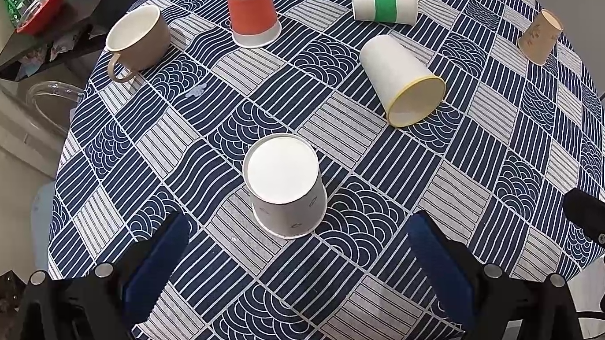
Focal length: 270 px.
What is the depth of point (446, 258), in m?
0.08
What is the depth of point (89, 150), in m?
0.32
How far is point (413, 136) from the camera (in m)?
0.29
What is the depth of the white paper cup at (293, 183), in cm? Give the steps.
True size ≈ 5.0 cm
Edge pixels: (250, 195), (321, 177)
Apparent size = √((321 - 250)² + (195 - 177)²) = 73 px
Distance = focal length · true size / apparent size = 270 · 5.0 / 73 = 18.5 cm
